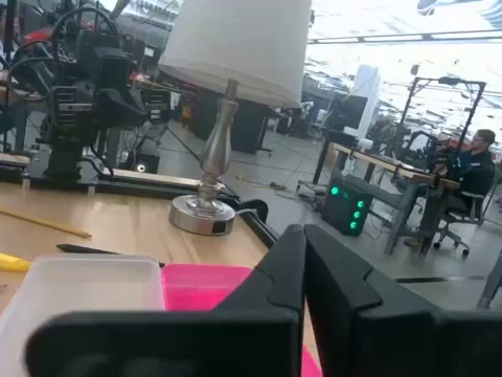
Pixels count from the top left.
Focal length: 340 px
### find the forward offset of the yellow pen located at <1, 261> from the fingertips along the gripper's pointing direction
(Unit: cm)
Close to 23.7 cm.

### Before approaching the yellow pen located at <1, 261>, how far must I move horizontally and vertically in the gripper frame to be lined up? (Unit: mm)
Move the gripper 328 mm left and 161 mm down.

